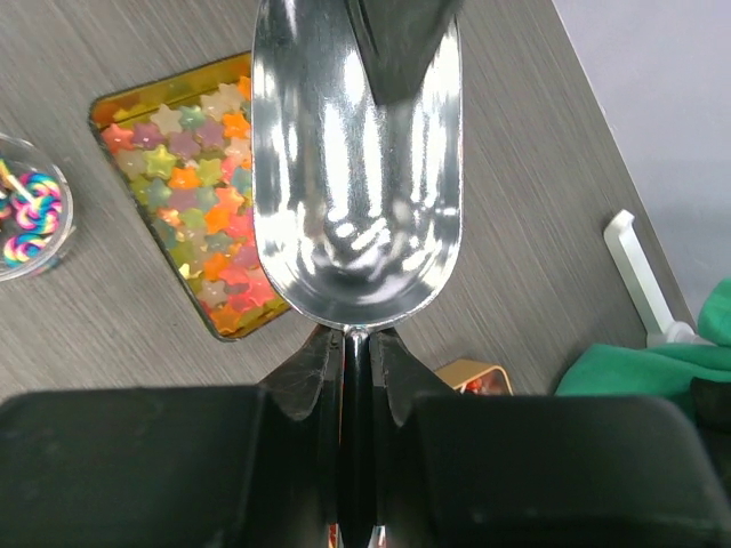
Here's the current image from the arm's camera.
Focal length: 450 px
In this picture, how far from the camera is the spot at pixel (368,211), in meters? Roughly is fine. 0.13 meters
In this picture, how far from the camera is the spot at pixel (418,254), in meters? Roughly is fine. 0.14 meters
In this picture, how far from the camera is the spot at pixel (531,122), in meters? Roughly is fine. 0.49 meters
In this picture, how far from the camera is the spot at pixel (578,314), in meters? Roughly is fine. 0.50 meters
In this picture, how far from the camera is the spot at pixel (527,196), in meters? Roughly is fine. 0.48 meters
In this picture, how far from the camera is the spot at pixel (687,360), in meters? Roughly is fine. 0.38 meters
